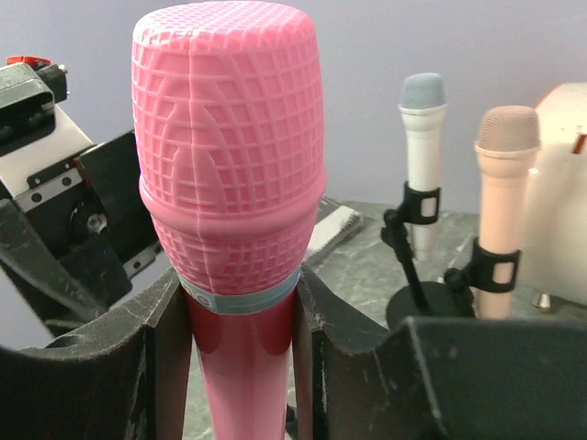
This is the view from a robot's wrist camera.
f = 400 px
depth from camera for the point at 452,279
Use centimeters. 41.9cm
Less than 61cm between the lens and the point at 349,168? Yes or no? no
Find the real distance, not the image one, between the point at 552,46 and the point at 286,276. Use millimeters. 551mm
